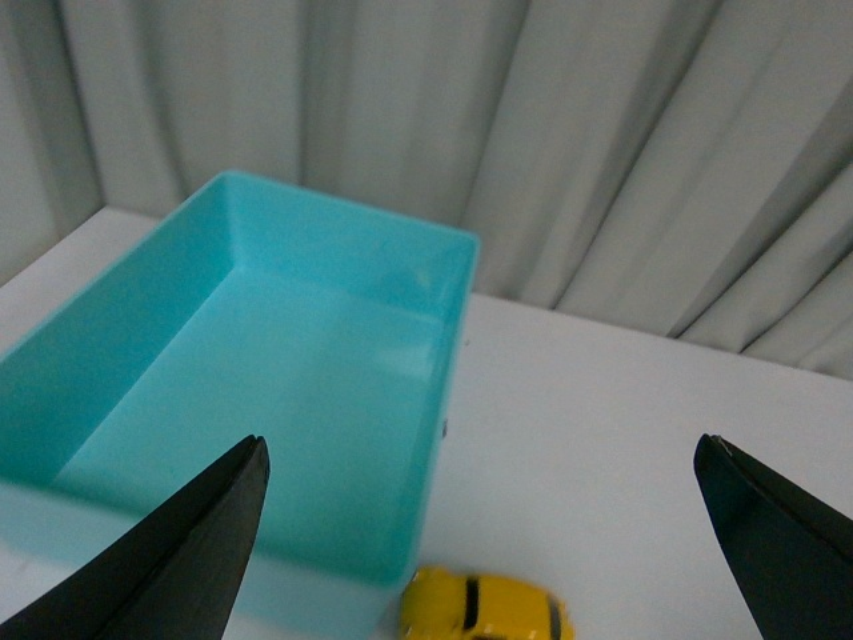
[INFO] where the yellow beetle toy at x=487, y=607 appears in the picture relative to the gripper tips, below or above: Below.
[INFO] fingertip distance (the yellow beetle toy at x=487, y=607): 9 inches.
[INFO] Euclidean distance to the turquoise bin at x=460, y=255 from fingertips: 15 inches.
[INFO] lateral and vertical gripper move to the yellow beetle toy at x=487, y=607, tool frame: Right 1 inch and down 8 inches.
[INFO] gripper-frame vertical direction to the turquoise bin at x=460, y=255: Move down.
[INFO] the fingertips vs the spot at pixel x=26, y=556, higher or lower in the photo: Higher.
